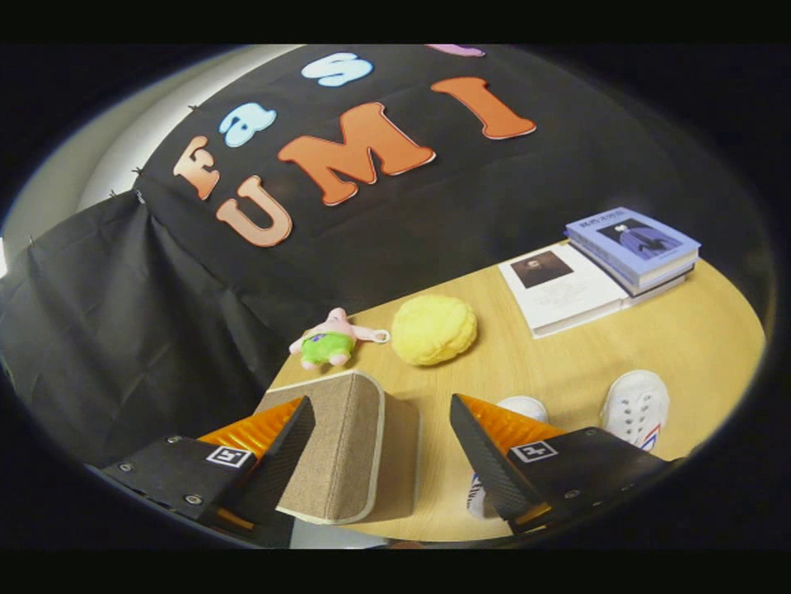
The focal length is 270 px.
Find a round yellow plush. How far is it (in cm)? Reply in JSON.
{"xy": [433, 324], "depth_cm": 43.8}
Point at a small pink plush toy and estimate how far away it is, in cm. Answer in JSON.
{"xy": [327, 341], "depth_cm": 61.5}
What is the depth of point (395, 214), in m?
0.739
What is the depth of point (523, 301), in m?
0.456
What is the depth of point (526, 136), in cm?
49.8
